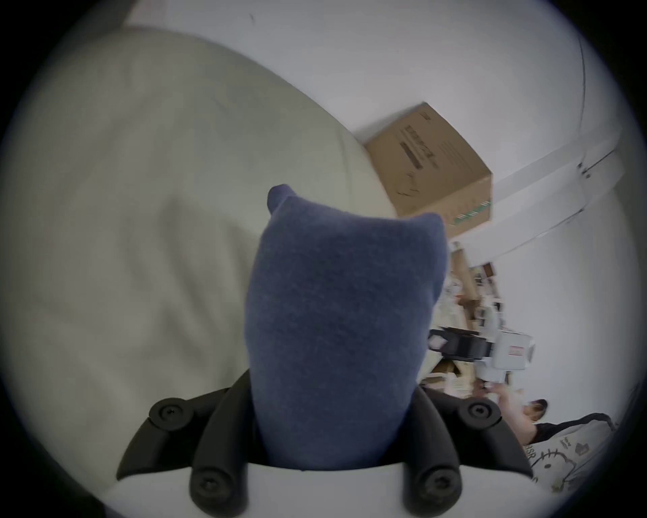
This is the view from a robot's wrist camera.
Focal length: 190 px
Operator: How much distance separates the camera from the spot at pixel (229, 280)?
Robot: 18.6 cm
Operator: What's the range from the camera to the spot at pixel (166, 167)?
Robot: 16.1 cm
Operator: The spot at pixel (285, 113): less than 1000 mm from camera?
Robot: Yes
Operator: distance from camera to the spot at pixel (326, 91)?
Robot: 70.9 cm
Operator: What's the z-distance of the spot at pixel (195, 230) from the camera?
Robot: 17.4 cm
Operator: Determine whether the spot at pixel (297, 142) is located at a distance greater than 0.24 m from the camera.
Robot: Yes
